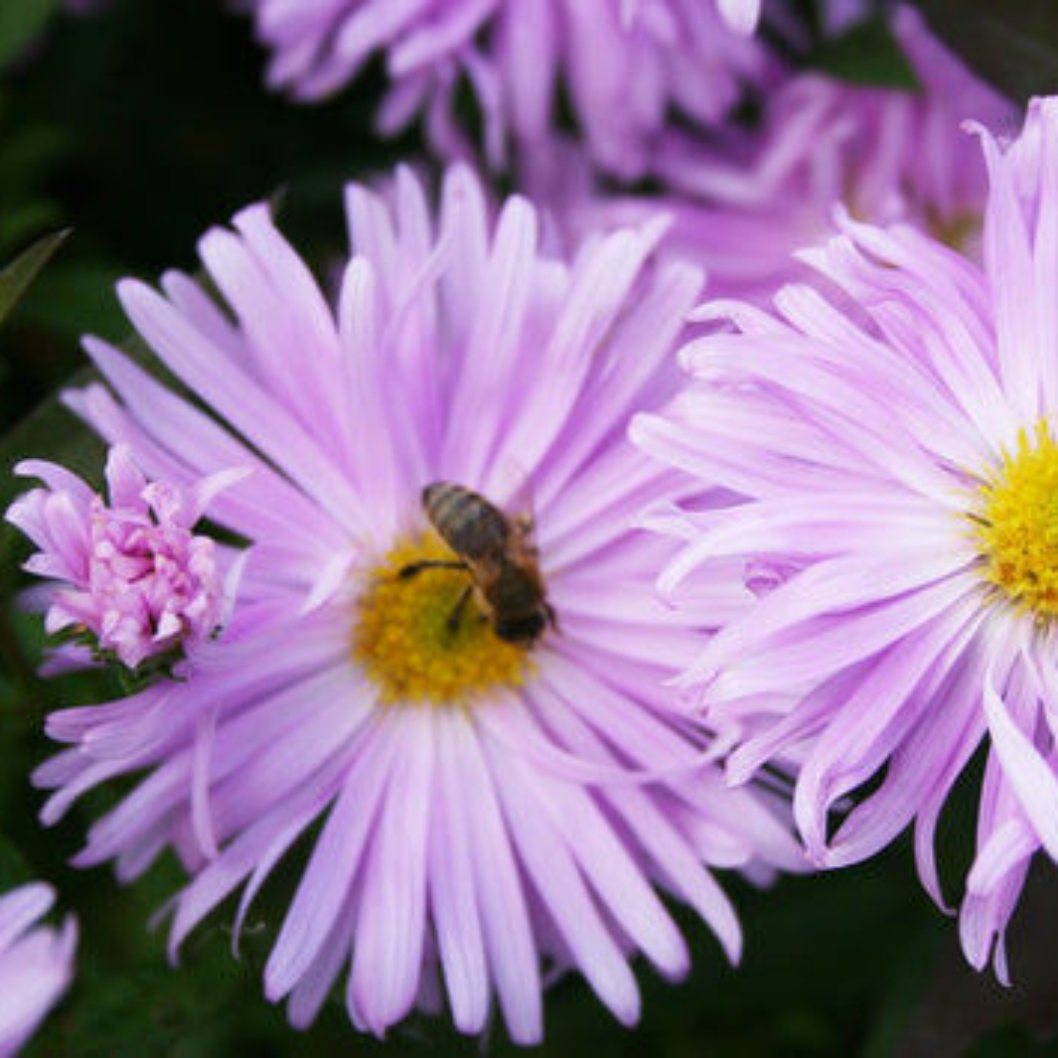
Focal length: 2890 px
- range point (x=949, y=341) to the honeybee at pixel (x=490, y=561): 4 centimeters.
- Euclidean the aster flower head at pixel (x=424, y=618)–the pink flower cluster at pixel (x=126, y=558): 4 centimeters.
- depth of the pink flower cluster: 18 centimeters.
- the aster flower head at pixel (x=424, y=618) camera distance: 22 centimeters.
